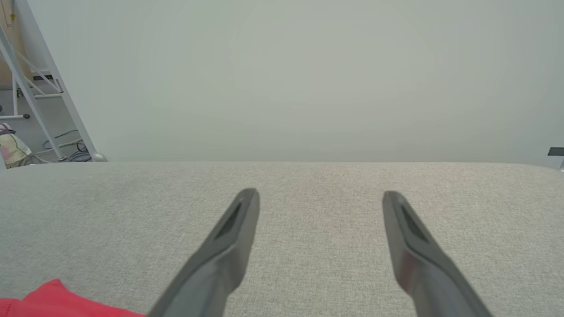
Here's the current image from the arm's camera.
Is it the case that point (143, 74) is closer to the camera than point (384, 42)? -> no
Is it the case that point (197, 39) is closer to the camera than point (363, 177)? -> no
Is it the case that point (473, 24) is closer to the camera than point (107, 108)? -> yes
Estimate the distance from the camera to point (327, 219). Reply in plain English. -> The camera's distance to point (327, 219) comes out to 0.369 metres.
